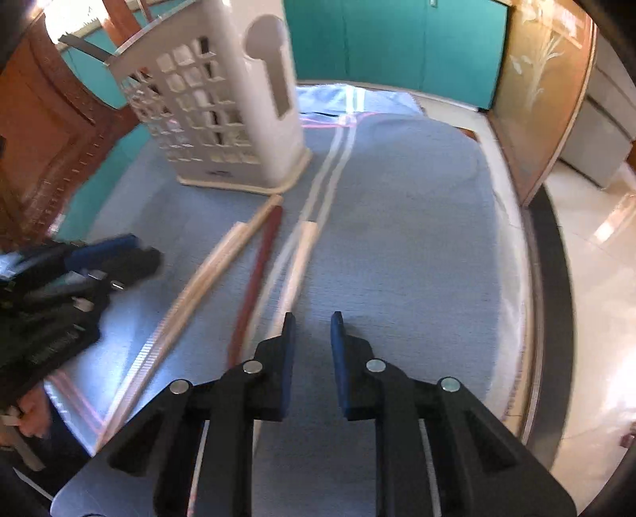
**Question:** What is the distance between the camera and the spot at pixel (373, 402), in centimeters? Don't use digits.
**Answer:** six centimetres

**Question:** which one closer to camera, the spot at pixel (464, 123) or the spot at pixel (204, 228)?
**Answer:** the spot at pixel (204, 228)

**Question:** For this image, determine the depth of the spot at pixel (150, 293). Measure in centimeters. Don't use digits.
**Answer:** fifteen centimetres

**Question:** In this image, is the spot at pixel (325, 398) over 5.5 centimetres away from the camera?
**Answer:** yes

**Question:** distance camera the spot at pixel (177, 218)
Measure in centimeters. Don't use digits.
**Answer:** nineteen centimetres

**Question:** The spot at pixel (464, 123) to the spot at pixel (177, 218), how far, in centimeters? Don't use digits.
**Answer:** one hundred thirty centimetres

